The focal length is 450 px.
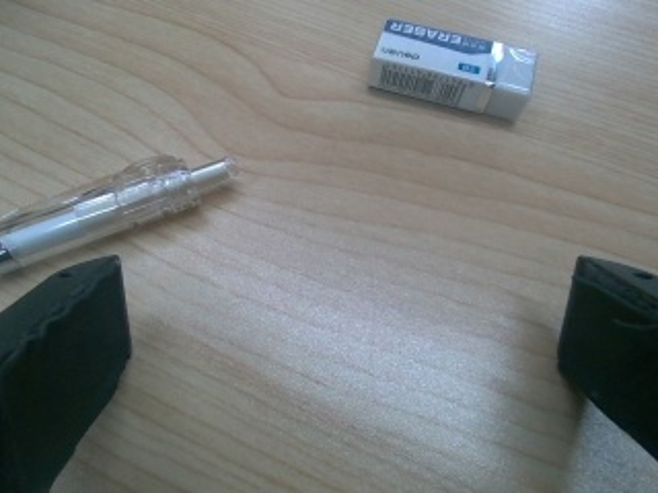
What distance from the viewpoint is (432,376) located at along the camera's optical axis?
0.097 m

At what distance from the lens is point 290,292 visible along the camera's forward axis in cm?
10.4

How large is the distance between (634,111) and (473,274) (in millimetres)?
74

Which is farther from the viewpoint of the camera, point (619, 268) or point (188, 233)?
point (188, 233)

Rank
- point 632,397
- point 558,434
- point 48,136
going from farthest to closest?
point 48,136
point 558,434
point 632,397

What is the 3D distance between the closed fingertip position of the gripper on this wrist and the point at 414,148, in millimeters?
41

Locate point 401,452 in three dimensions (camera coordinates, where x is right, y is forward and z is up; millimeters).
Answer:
(15, 90, -41)

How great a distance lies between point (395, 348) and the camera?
10.0cm

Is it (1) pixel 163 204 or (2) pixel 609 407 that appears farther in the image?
(1) pixel 163 204

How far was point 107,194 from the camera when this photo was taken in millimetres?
102

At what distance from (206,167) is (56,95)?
0.059 meters

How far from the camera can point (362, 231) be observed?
0.112 meters

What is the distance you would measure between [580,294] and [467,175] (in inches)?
1.93

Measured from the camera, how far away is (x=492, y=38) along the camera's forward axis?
5.69 inches

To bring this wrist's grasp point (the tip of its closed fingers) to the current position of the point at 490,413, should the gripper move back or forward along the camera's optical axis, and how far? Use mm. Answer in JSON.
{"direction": "back", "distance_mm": 18}

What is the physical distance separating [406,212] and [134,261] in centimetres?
6.8

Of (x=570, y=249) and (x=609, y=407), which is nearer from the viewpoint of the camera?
(x=609, y=407)

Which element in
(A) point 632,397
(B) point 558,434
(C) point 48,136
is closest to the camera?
(A) point 632,397

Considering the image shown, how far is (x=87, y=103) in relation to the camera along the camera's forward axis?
12.6 cm

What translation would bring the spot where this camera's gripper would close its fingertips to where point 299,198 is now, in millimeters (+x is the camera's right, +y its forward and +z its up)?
(-10, 2, 19)

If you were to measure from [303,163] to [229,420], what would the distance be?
0.066m

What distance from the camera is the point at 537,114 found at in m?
0.131

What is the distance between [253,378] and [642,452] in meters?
0.081

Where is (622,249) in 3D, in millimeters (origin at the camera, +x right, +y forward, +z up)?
(72, 113, -1)

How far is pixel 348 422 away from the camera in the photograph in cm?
9.2

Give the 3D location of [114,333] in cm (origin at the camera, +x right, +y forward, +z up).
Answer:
(-3.7, 7.4, -1.5)

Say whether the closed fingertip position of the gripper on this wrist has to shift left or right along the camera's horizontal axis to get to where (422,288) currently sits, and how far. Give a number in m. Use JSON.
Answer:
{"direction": "right", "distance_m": 0.019}
